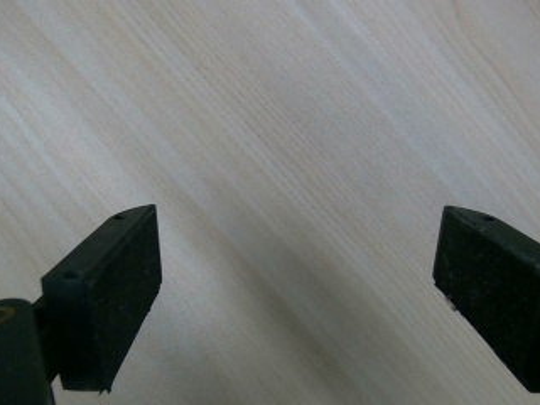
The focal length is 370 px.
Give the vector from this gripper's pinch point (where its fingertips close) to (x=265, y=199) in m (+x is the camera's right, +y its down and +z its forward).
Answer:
(-0.009, -0.007, 0.036)

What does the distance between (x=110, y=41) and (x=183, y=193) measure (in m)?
0.068

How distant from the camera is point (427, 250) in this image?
0.151 metres

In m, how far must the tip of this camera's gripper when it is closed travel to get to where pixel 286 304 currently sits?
0.050

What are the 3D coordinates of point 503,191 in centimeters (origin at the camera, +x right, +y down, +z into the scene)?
(9.7, -0.5, 15.2)

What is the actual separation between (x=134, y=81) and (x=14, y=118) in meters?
0.050

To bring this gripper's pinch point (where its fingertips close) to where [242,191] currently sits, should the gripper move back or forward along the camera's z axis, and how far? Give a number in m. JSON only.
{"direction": "forward", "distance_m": 0.036}

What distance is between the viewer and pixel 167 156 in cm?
14.7

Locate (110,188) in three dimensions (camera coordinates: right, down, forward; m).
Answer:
(-0.064, -0.006, 0.146)

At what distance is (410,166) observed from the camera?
0.151 metres

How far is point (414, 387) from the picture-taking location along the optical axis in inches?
5.95

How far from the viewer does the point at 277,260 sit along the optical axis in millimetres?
149

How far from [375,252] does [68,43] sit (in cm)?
15.0

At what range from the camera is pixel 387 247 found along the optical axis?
15.0 cm

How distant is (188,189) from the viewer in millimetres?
147

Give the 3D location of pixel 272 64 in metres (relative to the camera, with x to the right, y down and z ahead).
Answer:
(0.001, -0.056, 0.148)

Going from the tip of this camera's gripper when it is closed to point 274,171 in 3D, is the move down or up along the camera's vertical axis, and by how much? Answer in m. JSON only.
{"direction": "up", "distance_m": 0.019}

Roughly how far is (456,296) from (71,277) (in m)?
0.086

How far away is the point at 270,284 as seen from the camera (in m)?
0.149

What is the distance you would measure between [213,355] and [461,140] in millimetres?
134

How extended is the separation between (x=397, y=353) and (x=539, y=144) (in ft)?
0.345

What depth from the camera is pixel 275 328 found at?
149 millimetres
